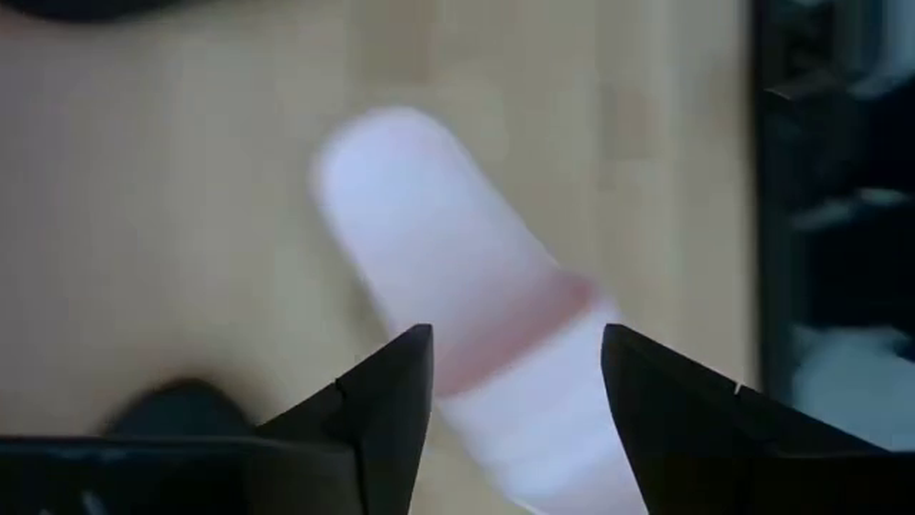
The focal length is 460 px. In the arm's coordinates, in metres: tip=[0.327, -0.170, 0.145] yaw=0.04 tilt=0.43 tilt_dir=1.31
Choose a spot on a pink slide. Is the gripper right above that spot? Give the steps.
Pink slide: at (459, 271)
Where the gripper would land: (445, 313)
Gap right in the picture ~ 0.008 m
Gap up in the picture ~ 0.024 m
Picture right, in the arm's axes = (cos(yaw), sin(yaw)) = (cos(0.04), sin(0.04)) = (0.999, 0.040)
Picture up, in the arm's axes = (-sin(yaw), cos(yaw)) = (-0.040, 0.999)
Move = gap right * picture right + gap up * picture up = 0.008 * (0.999, 0.040) + 0.024 * (-0.040, 0.999) = (0.007, 0.024) m
Goal = tip + move = (0.327, -0.170) + (0.007, 0.024) = (0.334, -0.146) m
Length of the move = sqrt(0.007**2 + 0.024**2) = 0.025 m
Lined up (within 0.02 m)? 0.025 >= 0.02, so no
